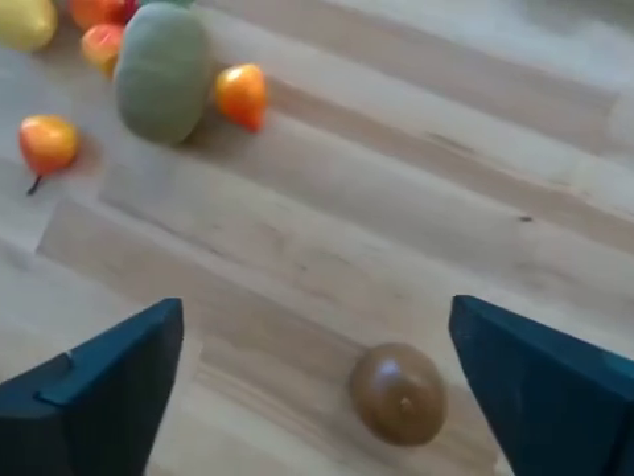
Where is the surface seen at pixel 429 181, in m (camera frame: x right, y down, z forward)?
(0.062, -0.031, 0.242)

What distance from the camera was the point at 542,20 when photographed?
24.9 cm

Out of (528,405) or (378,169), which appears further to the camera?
(378,169)

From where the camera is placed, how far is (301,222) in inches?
9.49

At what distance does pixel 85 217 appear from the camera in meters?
0.24

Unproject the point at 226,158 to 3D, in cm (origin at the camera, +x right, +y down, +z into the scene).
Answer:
(-5.3, -4.6, 24.5)

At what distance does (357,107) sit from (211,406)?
0.19m

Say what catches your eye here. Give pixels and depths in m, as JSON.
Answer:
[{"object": "brown fruit", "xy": [398, 392], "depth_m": 0.207}]

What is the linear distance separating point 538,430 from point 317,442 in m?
0.17

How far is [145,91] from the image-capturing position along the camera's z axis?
8.20 inches

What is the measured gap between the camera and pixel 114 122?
248mm

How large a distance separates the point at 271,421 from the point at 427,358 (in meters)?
0.09

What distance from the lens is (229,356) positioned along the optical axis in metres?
0.23

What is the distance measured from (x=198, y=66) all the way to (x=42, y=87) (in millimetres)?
115

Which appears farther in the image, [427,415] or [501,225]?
[501,225]

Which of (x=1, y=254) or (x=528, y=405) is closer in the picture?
(x=528, y=405)

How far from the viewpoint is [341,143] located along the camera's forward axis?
9.63 inches

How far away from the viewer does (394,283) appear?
23.7 centimetres
